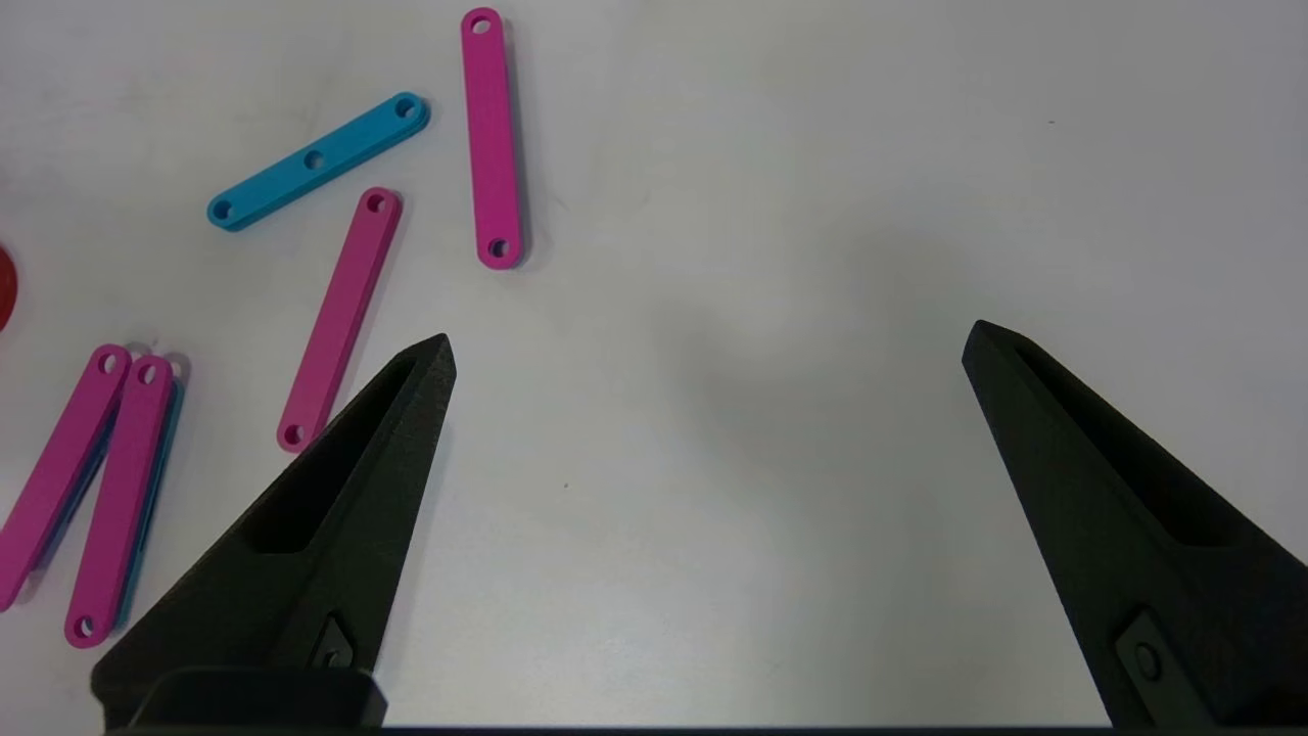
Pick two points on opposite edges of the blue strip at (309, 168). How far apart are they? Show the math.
Actual span: about 12.0 cm
Endpoints: (213, 222), (425, 103)
Span in the image = sqrt((425 - 213)^2 + (222 - 103)^2) = 243 px
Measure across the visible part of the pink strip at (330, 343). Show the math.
Actual span: about 12.9 cm
Endpoints: (292, 452), (386, 189)
Span in the image = sqrt((386 - 292)^2 + (452 - 189)^2) = 279 px
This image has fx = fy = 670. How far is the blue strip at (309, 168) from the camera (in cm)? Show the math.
Depth = focal length * actual span / span in the image = 670 * 12.0 / 243 = 33.1 cm
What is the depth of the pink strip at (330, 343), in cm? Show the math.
Depth = focal length * actual span / span in the image = 670 * 12.9 / 279 = 31.0 cm
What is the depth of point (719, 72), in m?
0.311
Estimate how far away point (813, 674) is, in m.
0.262
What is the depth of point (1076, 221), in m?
0.282
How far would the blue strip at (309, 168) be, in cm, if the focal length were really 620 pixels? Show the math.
Depth = focal length * actual span / span in the image = 620 * 12.0 / 243 = 30.6 cm
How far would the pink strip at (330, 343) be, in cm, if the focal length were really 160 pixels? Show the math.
Depth = focal length * actual span / span in the image = 160 * 12.9 / 279 = 7.4 cm
